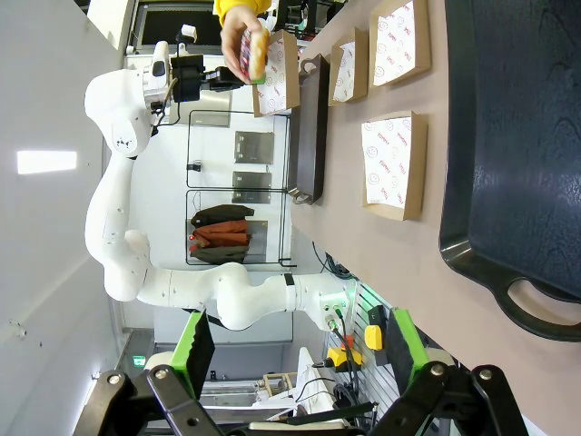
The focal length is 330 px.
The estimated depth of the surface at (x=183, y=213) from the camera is 414 centimeters.
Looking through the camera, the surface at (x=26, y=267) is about 191 centimeters away.
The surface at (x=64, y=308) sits 249 centimeters from the camera.
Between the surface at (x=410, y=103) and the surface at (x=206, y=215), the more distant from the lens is the surface at (x=206, y=215).
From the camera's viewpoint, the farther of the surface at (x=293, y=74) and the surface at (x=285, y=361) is the surface at (x=285, y=361).
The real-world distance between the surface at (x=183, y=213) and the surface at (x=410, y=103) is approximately 402 centimeters.
